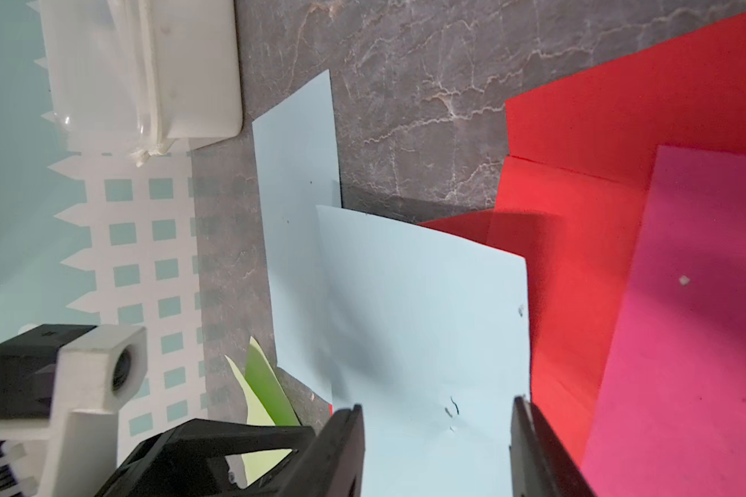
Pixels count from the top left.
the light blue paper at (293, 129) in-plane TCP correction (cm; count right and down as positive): -10.3, -2.0
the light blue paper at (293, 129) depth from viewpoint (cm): 28.2
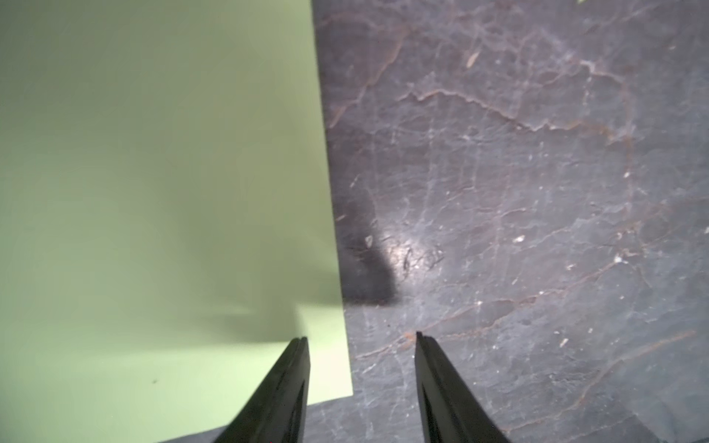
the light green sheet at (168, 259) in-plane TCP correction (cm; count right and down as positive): -6.0, -4.1
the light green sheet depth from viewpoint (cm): 7.8
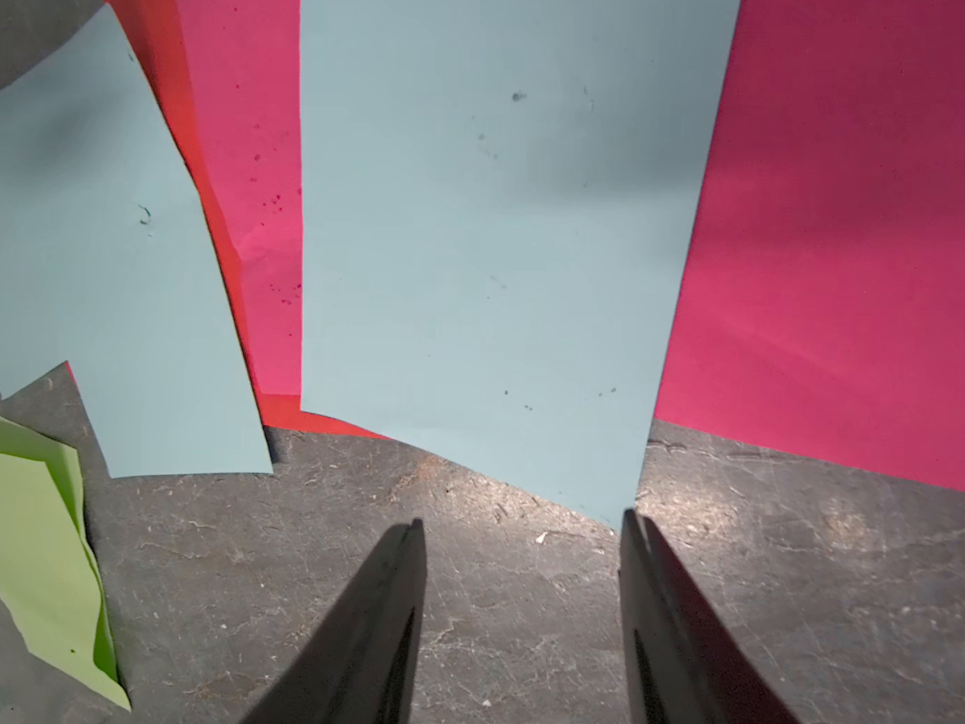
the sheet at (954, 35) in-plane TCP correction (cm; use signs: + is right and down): 10.8, -9.0
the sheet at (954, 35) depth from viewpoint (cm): 11.5
